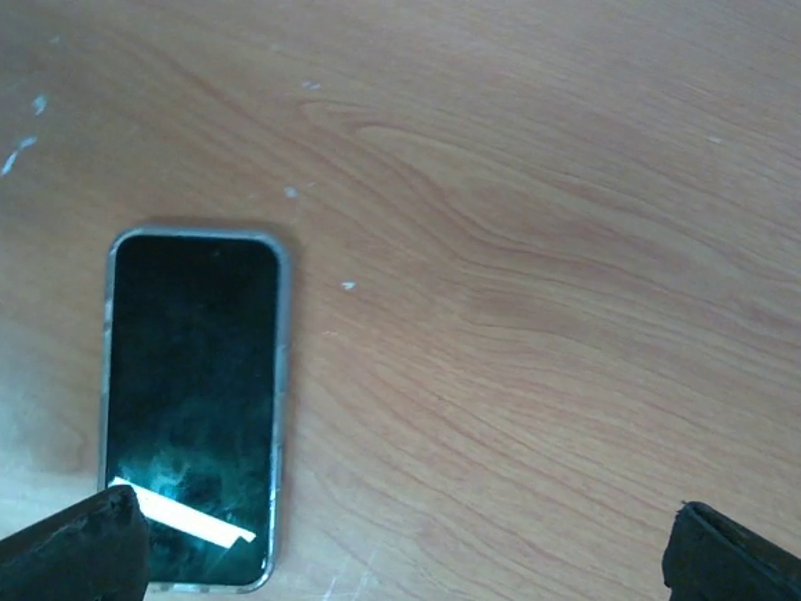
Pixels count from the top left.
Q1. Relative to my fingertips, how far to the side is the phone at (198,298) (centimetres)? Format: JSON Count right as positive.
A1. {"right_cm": -8.8}

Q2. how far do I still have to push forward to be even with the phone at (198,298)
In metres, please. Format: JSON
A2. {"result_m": 0.135}

